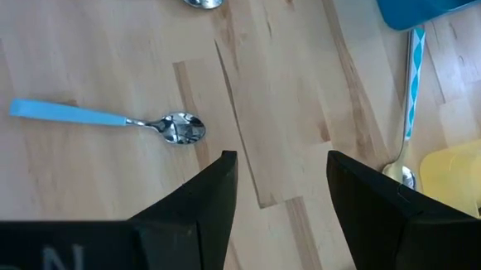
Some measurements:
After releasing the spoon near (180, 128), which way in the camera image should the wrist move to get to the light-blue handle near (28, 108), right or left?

left

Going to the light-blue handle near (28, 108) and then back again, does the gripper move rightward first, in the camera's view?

no

